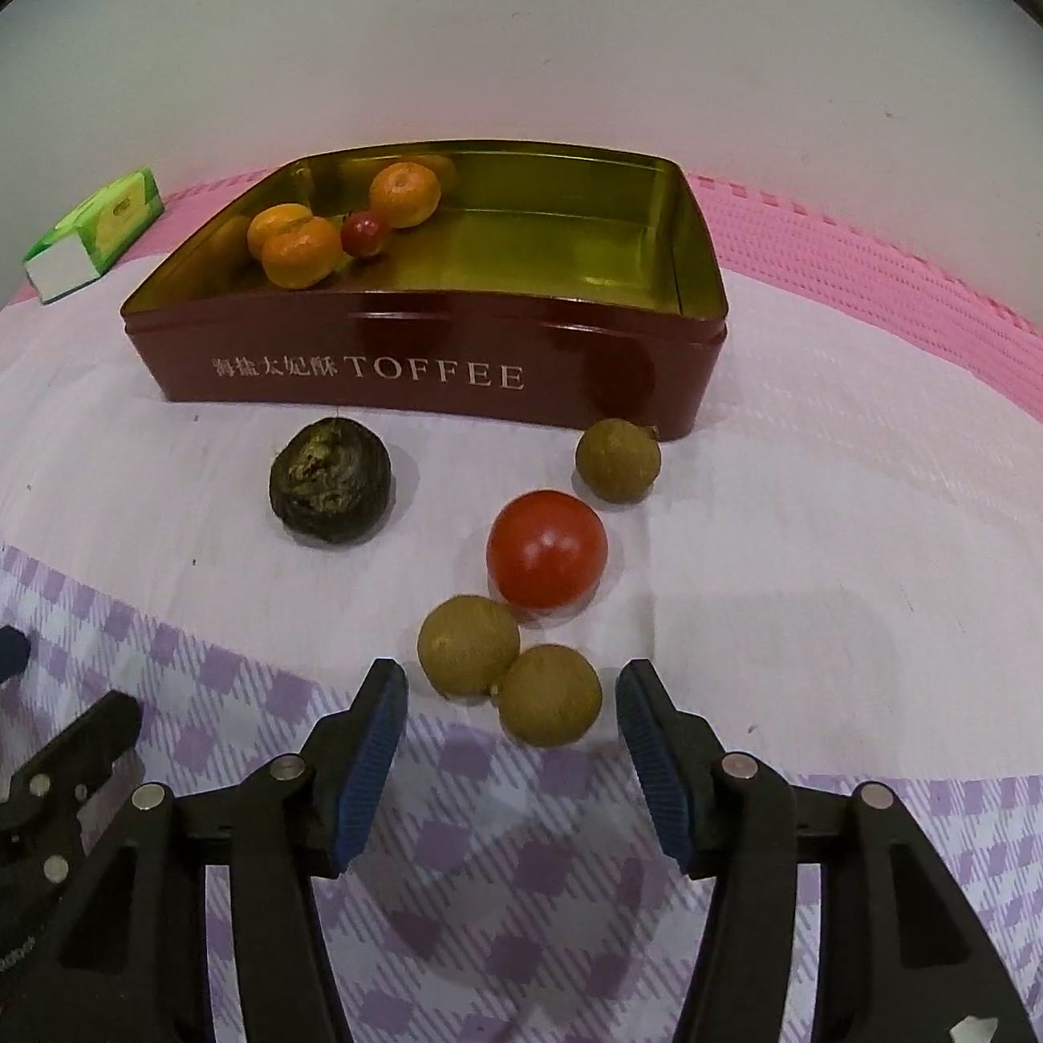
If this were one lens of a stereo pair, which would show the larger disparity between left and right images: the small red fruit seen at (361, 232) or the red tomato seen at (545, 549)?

the red tomato

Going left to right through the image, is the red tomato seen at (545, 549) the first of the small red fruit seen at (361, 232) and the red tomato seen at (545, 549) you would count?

no

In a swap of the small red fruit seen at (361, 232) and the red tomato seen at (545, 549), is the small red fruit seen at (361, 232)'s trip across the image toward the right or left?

right

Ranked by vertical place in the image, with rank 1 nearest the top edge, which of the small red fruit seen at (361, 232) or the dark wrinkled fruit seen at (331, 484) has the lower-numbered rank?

the small red fruit

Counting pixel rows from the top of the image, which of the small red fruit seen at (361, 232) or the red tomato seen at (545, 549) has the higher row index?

the red tomato

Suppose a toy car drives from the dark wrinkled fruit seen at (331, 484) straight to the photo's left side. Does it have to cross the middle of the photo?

no

